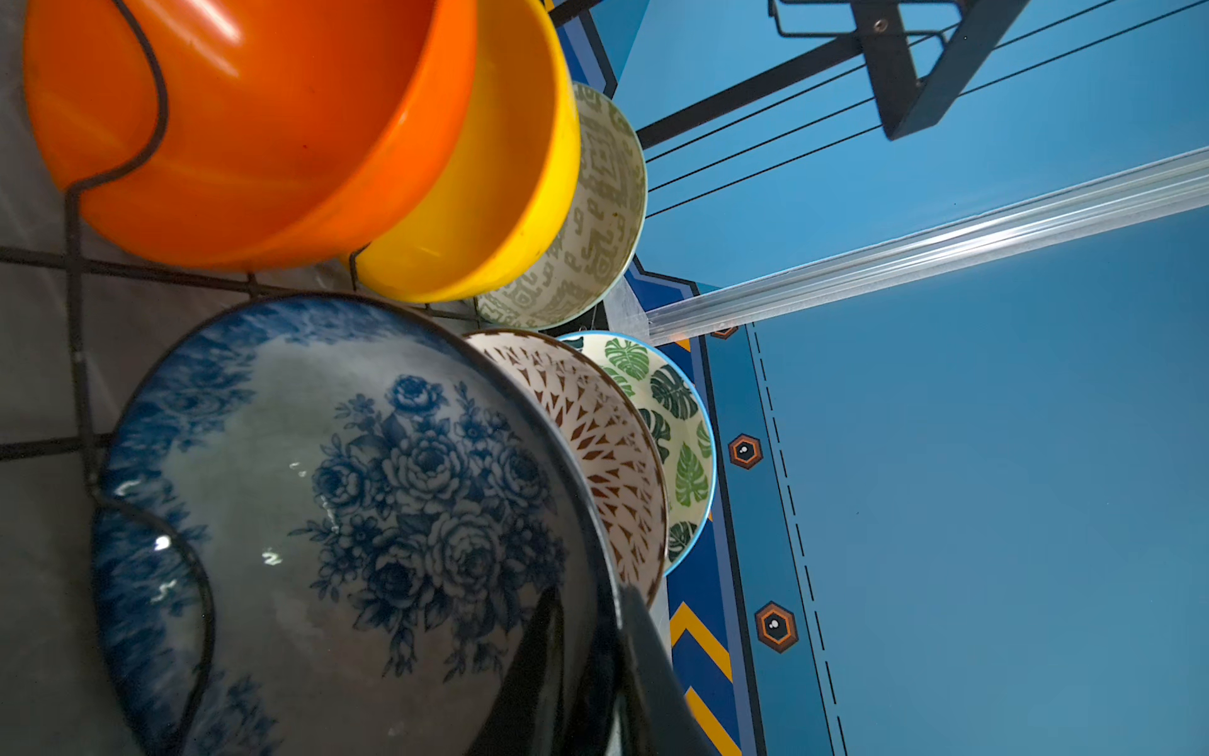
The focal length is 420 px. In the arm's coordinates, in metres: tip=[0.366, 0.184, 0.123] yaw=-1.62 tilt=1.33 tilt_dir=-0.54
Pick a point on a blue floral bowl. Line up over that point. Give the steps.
Blue floral bowl: at (371, 489)
Spot straight below the gripper: (481, 615)
Error right in the image: about -0.020 m
Error up in the image: about 0.028 m
Image right, in the arm's axes = (cos(yaw), sin(yaw)) = (cos(-1.62), sin(-1.62)) = (-0.049, -0.999)
Image up, in the arm's axes = (-sin(yaw), cos(yaw)) = (0.999, -0.049)
Move = error right * image right + error up * image up = -0.020 * (-0.049, -0.999) + 0.028 * (0.999, -0.049) = (0.029, 0.019) m
Target = tip + move = (0.366, 0.184) + (0.029, 0.019) = (0.395, 0.203) m
Length of the move = sqrt(0.029^2 + 0.019^2) = 0.035 m
Lined up already (within 0.02 m)? 0.035 >= 0.02, so no
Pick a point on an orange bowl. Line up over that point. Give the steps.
Orange bowl: at (321, 92)
Spot straight below the gripper: (481, 615)
Error right in the image: about -0.076 m
Error up in the image: about 0.118 m
Image right, in the arm's axes = (cos(yaw), sin(yaw)) = (cos(-1.62), sin(-1.62)) = (-0.049, -0.999)
Image up, in the arm's axes = (-sin(yaw), cos(yaw)) = (0.999, -0.049)
Move = error right * image right + error up * image up = -0.076 * (-0.049, -0.999) + 0.118 * (0.999, -0.049) = (0.122, 0.070) m
Target = tip + move = (0.366, 0.184) + (0.122, 0.070) = (0.488, 0.254) m
Length of the move = sqrt(0.122^2 + 0.070^2) = 0.141 m
Lined up already (within 0.02 m)? 0.141 >= 0.02, so no
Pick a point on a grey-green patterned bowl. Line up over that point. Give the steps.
Grey-green patterned bowl: at (560, 269)
Spot straight below the gripper: (481, 615)
Error right in the image: about 0.063 m
Error up in the image: about 0.179 m
Image right, in the arm's axes = (cos(yaw), sin(yaw)) = (cos(-1.62), sin(-1.62)) = (-0.049, -0.999)
Image up, in the arm's axes = (-sin(yaw), cos(yaw)) = (0.999, -0.049)
Move = error right * image right + error up * image up = 0.063 * (-0.049, -0.999) + 0.179 * (0.999, -0.049) = (0.176, -0.072) m
Target = tip + move = (0.366, 0.184) + (0.176, -0.072) = (0.542, 0.112) m
Length of the move = sqrt(0.176^2 + (-0.072)^2) = 0.190 m
Lined up already (within 0.02 m)? 0.190 >= 0.02, so no
